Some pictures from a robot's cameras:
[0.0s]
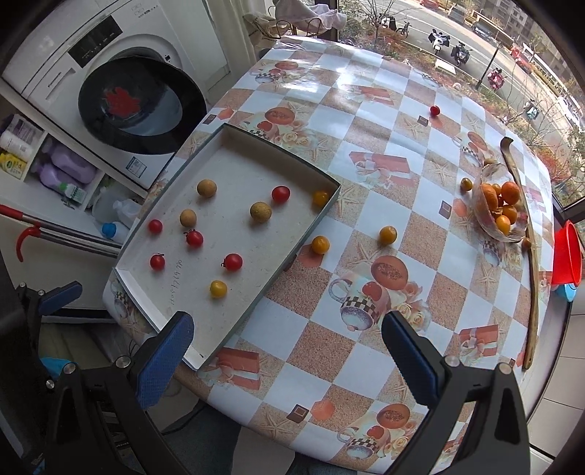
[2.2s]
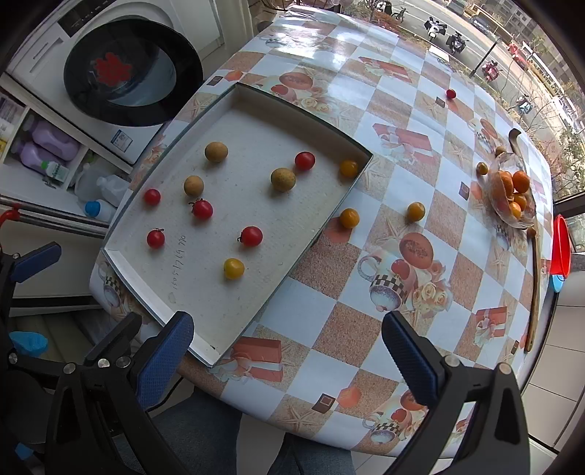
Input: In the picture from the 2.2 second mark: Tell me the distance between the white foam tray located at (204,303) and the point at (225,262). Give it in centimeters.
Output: The segment joining the white foam tray located at (204,303) and the point at (225,262) has a length of 5.6 cm.
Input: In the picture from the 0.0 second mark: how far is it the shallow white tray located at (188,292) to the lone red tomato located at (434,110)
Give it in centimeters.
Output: From the shallow white tray located at (188,292) to the lone red tomato located at (434,110) it is 51.8 cm.
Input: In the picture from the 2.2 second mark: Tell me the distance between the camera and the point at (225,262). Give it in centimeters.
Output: Measured from the camera, the point at (225,262) is 22.6 cm away.
